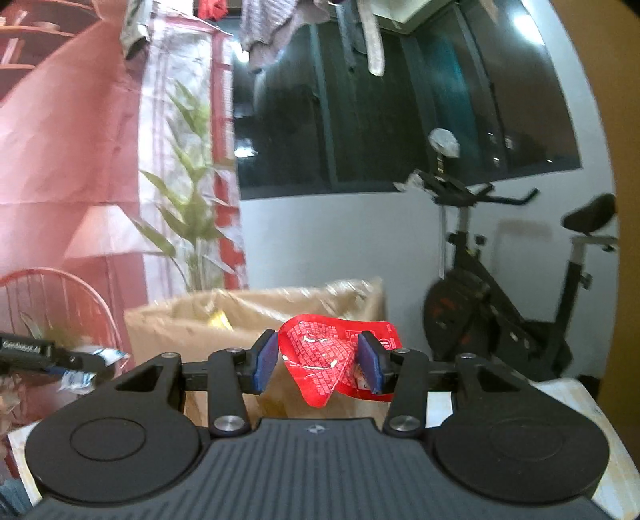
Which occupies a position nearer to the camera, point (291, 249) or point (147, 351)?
point (147, 351)

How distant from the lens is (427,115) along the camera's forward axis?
1.765 metres

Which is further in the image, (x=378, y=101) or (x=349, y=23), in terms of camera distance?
(x=378, y=101)

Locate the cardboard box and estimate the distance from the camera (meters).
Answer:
[224, 316], 0.473 meters

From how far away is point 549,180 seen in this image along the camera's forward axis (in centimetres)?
98.0

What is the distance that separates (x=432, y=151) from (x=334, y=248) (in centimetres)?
98.4

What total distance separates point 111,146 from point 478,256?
55.45 inches

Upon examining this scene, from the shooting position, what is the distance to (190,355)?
0.870 ft

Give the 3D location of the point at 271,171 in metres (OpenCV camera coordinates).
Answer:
(-0.237, -0.487, 1.508)

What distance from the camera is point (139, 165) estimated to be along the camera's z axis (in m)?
0.669

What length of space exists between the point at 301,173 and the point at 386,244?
23.61 inches

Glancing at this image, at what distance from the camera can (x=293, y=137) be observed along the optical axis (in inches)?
60.92

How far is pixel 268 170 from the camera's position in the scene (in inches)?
59.12

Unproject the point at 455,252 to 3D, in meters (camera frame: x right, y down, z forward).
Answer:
(0.651, -0.055, 1.289)

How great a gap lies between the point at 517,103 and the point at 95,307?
193.2 cm

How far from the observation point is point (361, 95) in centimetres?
167.0

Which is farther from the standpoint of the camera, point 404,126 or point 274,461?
point 404,126

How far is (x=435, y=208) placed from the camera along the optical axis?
168.4cm

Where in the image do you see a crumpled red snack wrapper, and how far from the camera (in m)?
(324, 355), 0.135 m
